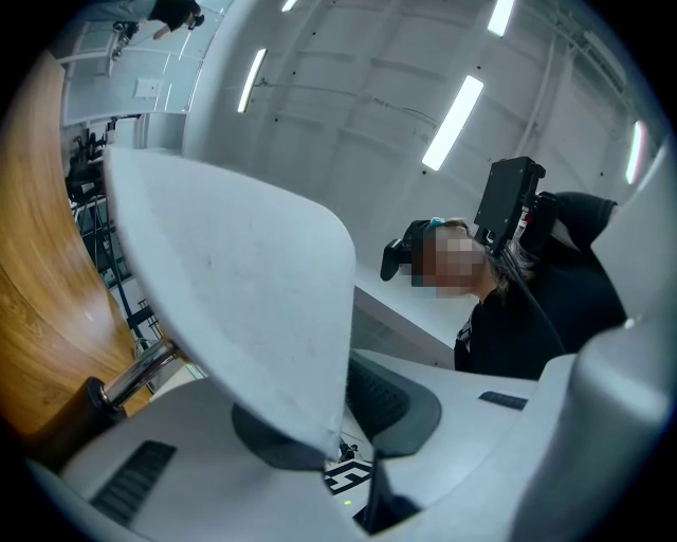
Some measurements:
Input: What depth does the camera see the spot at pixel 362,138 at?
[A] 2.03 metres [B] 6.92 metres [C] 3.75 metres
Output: [A] 2.03 metres
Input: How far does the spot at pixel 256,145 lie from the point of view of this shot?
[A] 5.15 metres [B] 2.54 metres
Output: [B] 2.54 metres
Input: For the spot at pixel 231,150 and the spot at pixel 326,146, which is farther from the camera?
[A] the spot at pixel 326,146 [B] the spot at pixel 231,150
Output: [B] the spot at pixel 231,150
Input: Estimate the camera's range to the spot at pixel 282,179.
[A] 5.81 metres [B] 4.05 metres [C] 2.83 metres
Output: [C] 2.83 metres
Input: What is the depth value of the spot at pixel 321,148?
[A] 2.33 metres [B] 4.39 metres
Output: [A] 2.33 metres
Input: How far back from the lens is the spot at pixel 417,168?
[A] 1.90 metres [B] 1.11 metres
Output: [A] 1.90 metres
